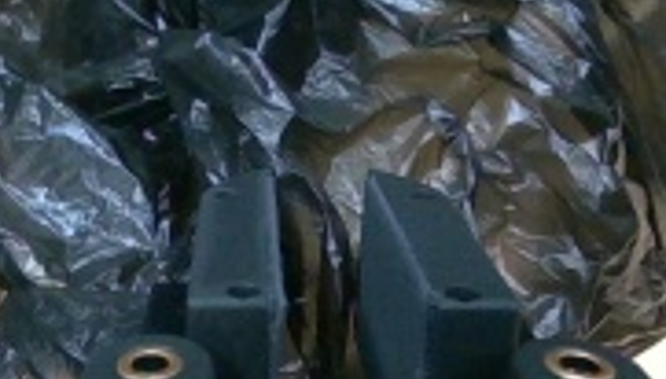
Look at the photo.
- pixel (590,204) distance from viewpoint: 14.5cm
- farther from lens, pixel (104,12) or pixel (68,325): pixel (104,12)
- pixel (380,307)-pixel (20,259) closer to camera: pixel (380,307)
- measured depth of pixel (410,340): 8.3cm
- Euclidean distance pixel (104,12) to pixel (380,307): 10.4cm
